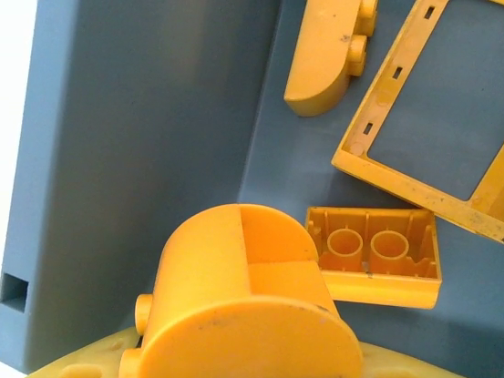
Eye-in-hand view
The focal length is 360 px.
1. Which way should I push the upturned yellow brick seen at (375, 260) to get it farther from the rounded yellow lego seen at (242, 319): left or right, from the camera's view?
right
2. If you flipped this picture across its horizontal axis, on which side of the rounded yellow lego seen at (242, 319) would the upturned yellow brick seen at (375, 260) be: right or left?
right
